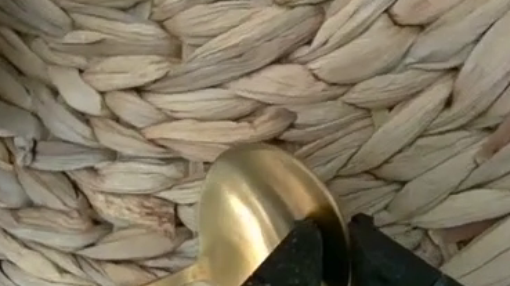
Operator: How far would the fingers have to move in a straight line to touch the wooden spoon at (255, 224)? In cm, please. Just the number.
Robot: 2
